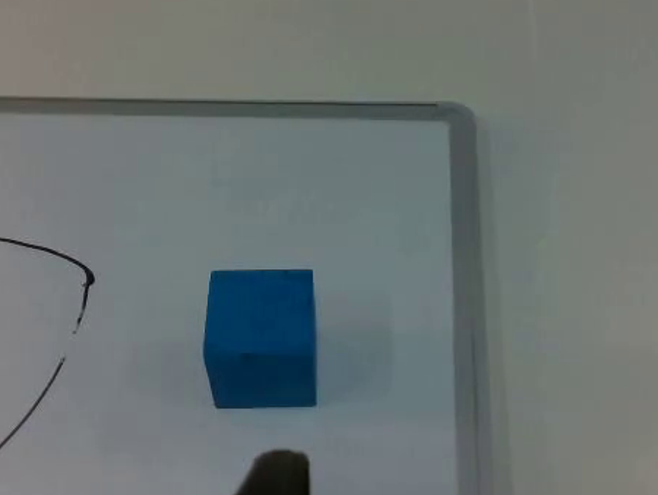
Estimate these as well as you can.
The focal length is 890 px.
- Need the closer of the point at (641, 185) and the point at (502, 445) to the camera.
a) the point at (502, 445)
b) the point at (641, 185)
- a
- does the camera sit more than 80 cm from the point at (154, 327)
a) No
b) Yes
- a
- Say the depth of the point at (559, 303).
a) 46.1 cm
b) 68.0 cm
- a
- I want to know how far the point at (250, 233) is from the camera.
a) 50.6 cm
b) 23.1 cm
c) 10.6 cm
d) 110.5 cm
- a
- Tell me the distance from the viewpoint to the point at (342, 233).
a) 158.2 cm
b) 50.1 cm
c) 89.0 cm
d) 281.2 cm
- b
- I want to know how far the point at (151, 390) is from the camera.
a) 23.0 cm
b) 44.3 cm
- b
